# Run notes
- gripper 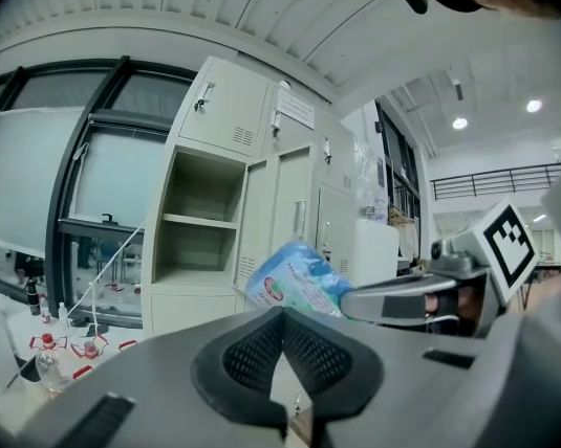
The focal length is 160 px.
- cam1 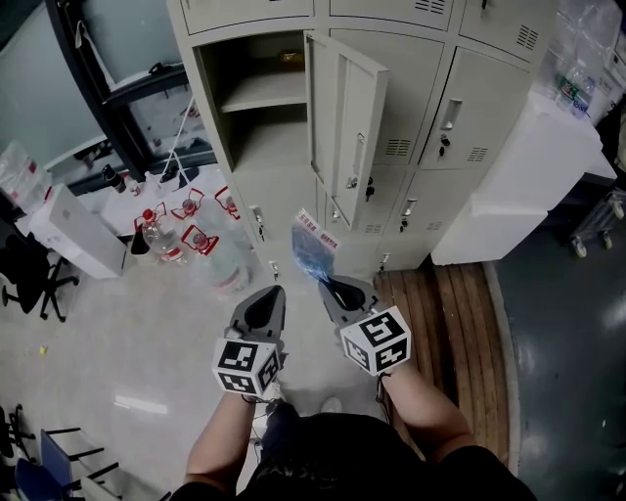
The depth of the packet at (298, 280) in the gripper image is 6 inches.
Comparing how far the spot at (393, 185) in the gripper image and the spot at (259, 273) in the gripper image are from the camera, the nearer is the spot at (259, 273) in the gripper image.
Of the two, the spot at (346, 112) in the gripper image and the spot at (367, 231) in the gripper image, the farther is the spot at (346, 112) in the gripper image.
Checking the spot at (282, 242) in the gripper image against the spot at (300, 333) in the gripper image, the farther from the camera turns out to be the spot at (282, 242) in the gripper image.
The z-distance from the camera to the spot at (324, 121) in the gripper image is 30 inches.
